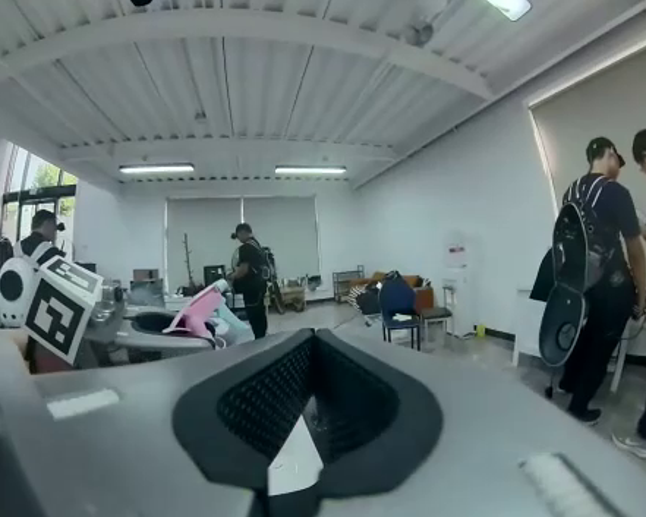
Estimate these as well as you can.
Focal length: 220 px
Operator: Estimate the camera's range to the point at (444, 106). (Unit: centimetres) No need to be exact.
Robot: 214
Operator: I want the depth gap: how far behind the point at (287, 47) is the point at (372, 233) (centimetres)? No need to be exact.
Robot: 345
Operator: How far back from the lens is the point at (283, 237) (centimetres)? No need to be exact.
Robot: 471
